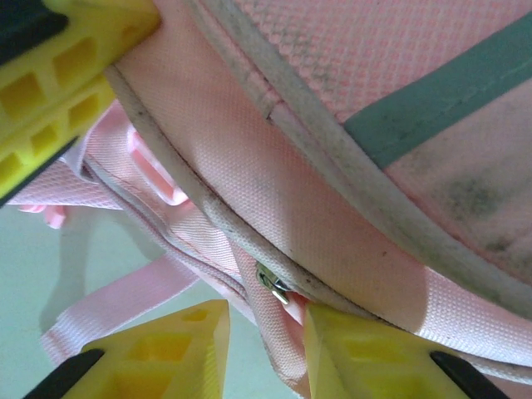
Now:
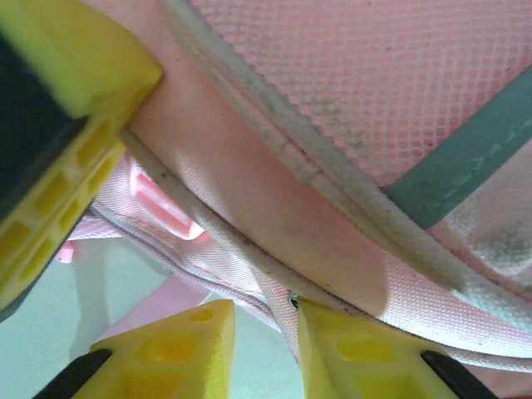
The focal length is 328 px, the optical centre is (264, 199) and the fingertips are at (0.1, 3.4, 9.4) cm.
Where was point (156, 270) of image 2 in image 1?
[144, 246]
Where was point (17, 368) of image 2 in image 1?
out of view
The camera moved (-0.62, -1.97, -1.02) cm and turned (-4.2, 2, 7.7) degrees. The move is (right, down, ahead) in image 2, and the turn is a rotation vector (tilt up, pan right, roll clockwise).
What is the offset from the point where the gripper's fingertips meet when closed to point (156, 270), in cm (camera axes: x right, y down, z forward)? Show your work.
In image 1: (144, 246)
Lens distortion: small
With the camera's turn undone = (144, 246) rotated by (4.2, -2, -7.7) degrees = (138, 239)
Shift in y = 239 − 270 = -31 px
Pixels from centre = 239 − 199 = 40 px
Depth = (focal length × move down − pixels from centre × move ahead) ÷ shift = (328 × (-1.97) − 40 × (-1.02)) ÷ (-31) = (-646.16 − (-40.8)) ÷ (-31) = -605.36 ÷ (-31) = 19.5 cm
Right of the camera = (x − centre x) × depth ÷ focal length = (156 − 264) × 19.5 ÷ 328 = -6.4 cm
Down from the camera = (y − centre y) × depth ÷ focal length = (270 − 199) × 19.5 ÷ 328 = 4.2 cm
From the fingertips = (right, down, depth) − fingertips = (-6.4, 4.2, 19.5) − (0.1, 3.4, 9.4) = (-6.5, 0.8, 10.1) cm
Between the fingers? no
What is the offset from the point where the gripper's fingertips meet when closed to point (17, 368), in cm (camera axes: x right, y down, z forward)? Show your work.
In image 1: out of view, so can't triangulate
Estimated depth ≈ 20.2 cm
Right of the camera ≈ -15.4 cm
Down from the camera ≈ 10.5 cm
From the fingertips = (right, down, depth) − fingertips = (-15.4, 10.5, 20.2) − (0.1, 3.4, 9.4) = (-15.5, 7.1, 10.8) cm
Between the fingers? no
